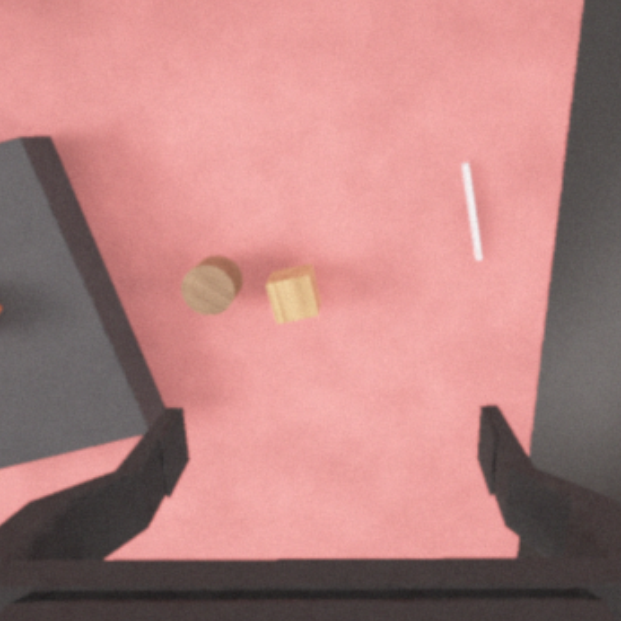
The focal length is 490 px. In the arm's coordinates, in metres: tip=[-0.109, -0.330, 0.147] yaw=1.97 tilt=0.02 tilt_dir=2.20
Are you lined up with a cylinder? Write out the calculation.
Cylinder: pixel (212, 286)
Where the gripper would land: (344, 246)
Gap right in the image ≈ -0.088 m
Gap up in the image ≈ -0.019 m
Image right, in the arm's axes = (cos(yaw), sin(yaw)) = (cos(1.97), sin(1.97)) = (-0.389, 0.921)
Image up, in the arm's axes = (-sin(yaw), cos(yaw)) = (-0.921, -0.389)
Move = gap right × image right + gap up × image up = -0.088 × (-0.389, 0.921) + (-0.019) × (-0.921, -0.389) = (0.052, -0.074) m
New position = tip + move = (-0.109, -0.330) + (0.052, -0.074) = (-0.057, -0.404) m
Length of the move = √(0.052² + (-0.074)²) = 0.090 m
Lined up (within 0.02 m)? 0.090 ≥ 0.02, so no
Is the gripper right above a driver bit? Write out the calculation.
Driver bit: pixel (472, 210)
Where the gripper would land: (344, 246)
Gap right in the image ≈ 0.089 m
Gap up in the image ≈ 0.025 m
Image right, in the arm's axes = (cos(yaw), sin(yaw)) = (cos(1.97), sin(1.97)) = (-0.389, 0.921)
Image up, in the arm's axes = (-sin(yaw), cos(yaw)) = (-0.921, -0.389)
Move = gap right × image right + gap up × image up = 0.089 × (-0.389, 0.921) + 0.025 × (-0.921, -0.389) = (-0.058, 0.072) m
New position = tip + move = (-0.109, -0.330) + (-0.058, 0.072) = (-0.167, -0.258) m
Length of the move = √((-0.058)² + 0.072²) = 0.092 m
Lined up (within 0.02 m)? 0.092 ≥ 0.02, so no
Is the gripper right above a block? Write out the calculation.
Block: pixel (293, 293)
Where the gripper would land: (344, 246)
Gap right in the image ≈ -0.034 m
Gap up in the image ≈ -0.025 m
Image right, in the arm's axes = (cos(yaw), sin(yaw)) = (cos(1.97), sin(1.97)) = (-0.389, 0.921)
Image up, in the arm's axes = (-sin(yaw), cos(yaw)) = (-0.921, -0.389)
Move = gap right × image right + gap up × image up = -0.034 × (-0.389, 0.921) + (-0.025) × (-0.921, -0.389) = (0.036, -0.022) m
New position = tip + move = (-0.109, -0.330) + (0.036, -0.022) = (-0.073, -0.352) m
Length of the move = √(0.036² + (-0.022)²) = 0.042 m
Lined up (within 0.02 m)? 0.042 ≥ 0.02, so no
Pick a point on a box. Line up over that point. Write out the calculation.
Box: pixel (13, 253)
Where the gripper would land: (344, 246)
Gap right in the image ≈ -0.210 m
Gap up in the image ≈ 0.007 m
Image right, in the arm's axes = (cos(yaw), sin(yaw)) = (cos(1.97), sin(1.97)) = (-0.389, 0.921)
Image up, in the arm's axes = (-sin(yaw), cos(yaw)) = (-0.921, -0.389)
Move = gap right × image right + gap up × image up = -0.210 × (-0.389, 0.921) + 0.007 × (-0.921, -0.389) = (0.075, -0.196) m
New position = tip + move = (-0.109, -0.330) + (0.075, -0.196) = (-0.034, -0.526) m
Length of the move = √(0.075² + (-0.196)²) = 0.210 m
Lined up to begin with (within 0.02 m)? 0.210 ≥ 0.02, so no
